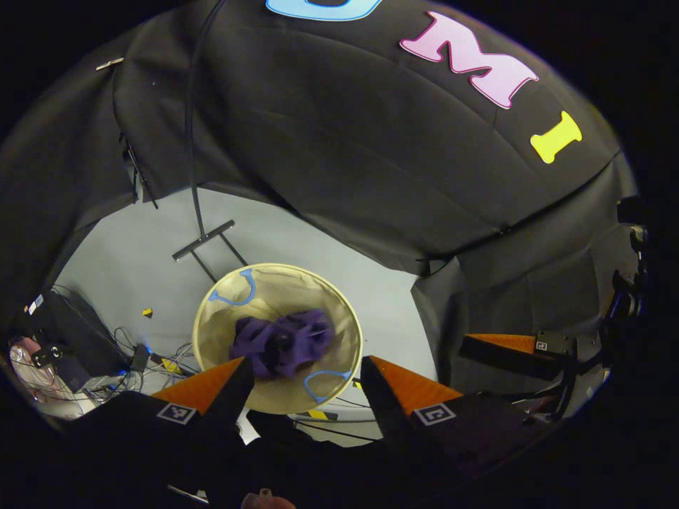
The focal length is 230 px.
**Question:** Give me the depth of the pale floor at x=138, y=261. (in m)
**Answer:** approximately 0.660 metres

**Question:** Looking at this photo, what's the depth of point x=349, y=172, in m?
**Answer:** approximately 0.712 metres

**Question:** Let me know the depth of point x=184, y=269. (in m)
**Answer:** approximately 0.747 metres

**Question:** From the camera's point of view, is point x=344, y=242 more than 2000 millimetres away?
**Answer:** no

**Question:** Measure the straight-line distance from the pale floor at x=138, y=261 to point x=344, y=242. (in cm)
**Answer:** approximately 94.7 centimetres

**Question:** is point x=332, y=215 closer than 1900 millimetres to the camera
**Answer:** yes

